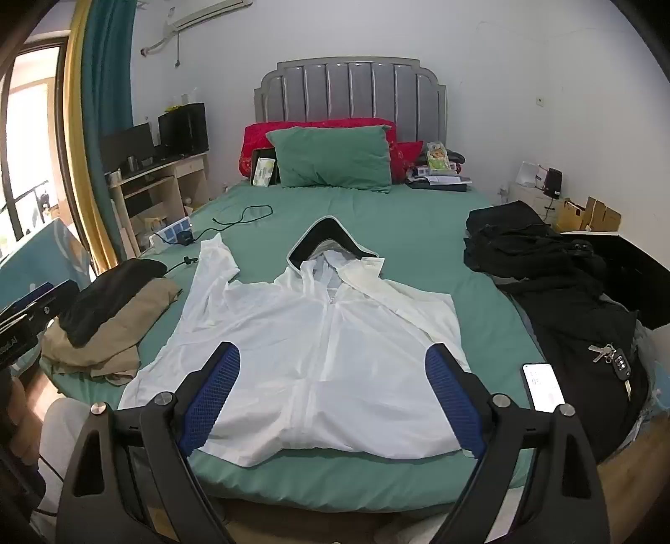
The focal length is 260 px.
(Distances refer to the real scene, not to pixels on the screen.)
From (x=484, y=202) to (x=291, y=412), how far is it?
127.9 cm

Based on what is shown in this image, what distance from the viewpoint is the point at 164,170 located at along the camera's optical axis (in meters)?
1.44

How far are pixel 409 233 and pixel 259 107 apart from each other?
1.61m

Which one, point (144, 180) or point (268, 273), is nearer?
point (268, 273)

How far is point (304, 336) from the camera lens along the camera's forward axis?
0.43m

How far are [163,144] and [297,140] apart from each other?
49.93 inches

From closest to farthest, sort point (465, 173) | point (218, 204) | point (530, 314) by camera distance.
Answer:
point (530, 314) → point (218, 204) → point (465, 173)

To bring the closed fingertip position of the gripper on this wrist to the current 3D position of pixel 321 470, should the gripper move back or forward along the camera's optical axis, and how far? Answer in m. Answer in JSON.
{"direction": "forward", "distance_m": 0.119}

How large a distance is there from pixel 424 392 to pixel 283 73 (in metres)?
2.04

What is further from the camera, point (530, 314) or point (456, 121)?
point (456, 121)

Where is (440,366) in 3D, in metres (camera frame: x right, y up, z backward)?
(0.042, -0.036, -0.093)

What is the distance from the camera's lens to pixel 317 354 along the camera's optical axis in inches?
15.50

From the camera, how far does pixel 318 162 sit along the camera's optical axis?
4.009 feet

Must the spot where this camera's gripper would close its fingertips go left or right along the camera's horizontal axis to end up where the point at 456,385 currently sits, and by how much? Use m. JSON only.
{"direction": "right", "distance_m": 0.042}

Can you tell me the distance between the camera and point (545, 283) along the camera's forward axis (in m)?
0.44

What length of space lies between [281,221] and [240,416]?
0.76m

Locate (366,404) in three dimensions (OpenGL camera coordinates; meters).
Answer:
(0.040, -0.164, -0.306)

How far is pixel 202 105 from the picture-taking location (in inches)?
57.07

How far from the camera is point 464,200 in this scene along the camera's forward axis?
1108 mm

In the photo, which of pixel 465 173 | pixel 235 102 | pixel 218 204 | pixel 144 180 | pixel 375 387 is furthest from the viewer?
pixel 465 173

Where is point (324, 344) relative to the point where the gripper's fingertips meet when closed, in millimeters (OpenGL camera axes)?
(-19, -72, -282)

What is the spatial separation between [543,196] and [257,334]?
2169mm

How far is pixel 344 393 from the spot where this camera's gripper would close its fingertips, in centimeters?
22.0

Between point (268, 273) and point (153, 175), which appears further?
point (153, 175)

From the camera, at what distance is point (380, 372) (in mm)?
364

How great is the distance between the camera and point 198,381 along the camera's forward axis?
0.08 meters

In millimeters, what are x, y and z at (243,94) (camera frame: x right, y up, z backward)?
(-713, 1420, -1532)
